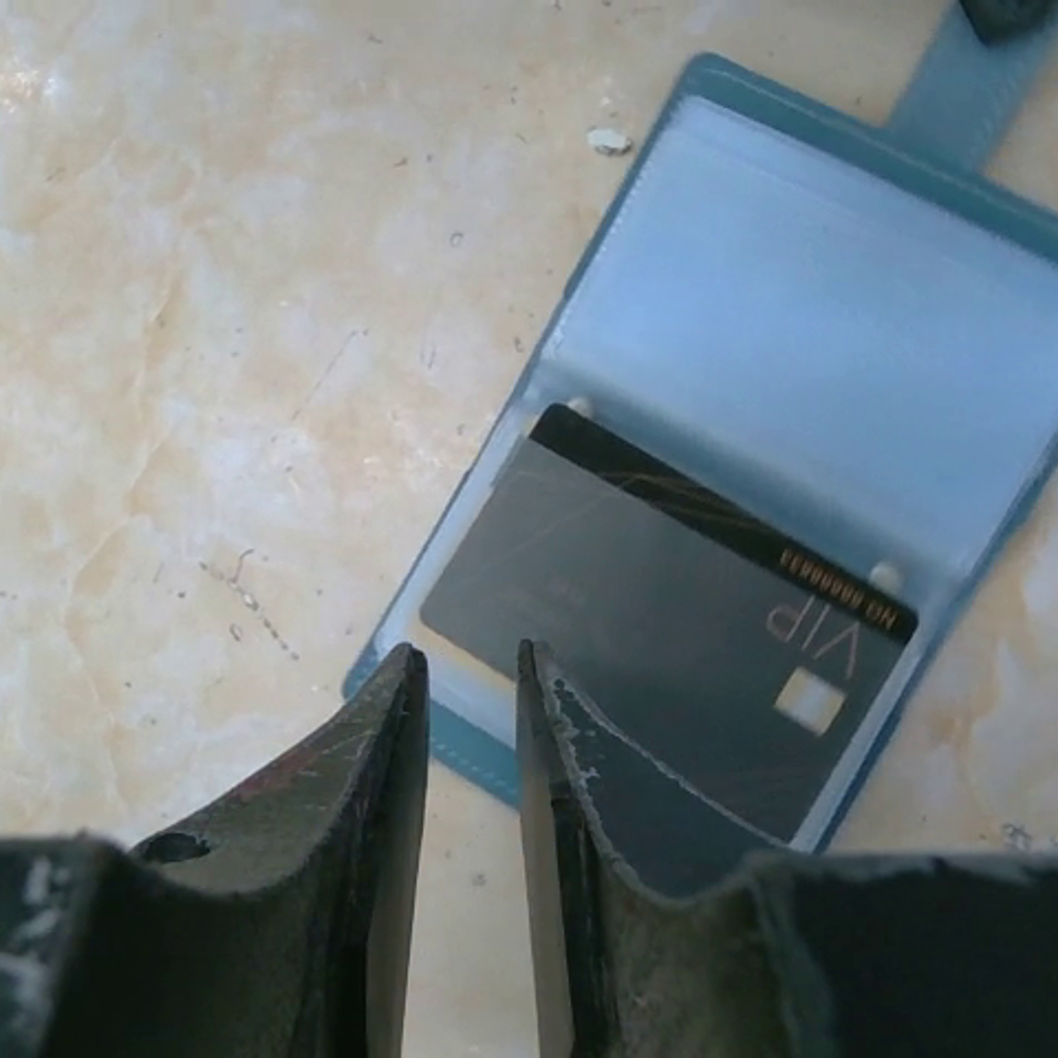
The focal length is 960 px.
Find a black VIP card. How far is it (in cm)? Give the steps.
Pixel: (726, 640)
Edges: (482, 507), (854, 731)
Size in pixels = √((854 − 482)² + (731 − 507)²) = 434 px
Actual size ≈ 8.6 cm
Depth = focal length × actual size / size in pixels = 960 × 8.6 / 434 = 19.0 cm
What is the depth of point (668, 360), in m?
0.198
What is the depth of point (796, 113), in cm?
19.6
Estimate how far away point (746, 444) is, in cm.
19.4
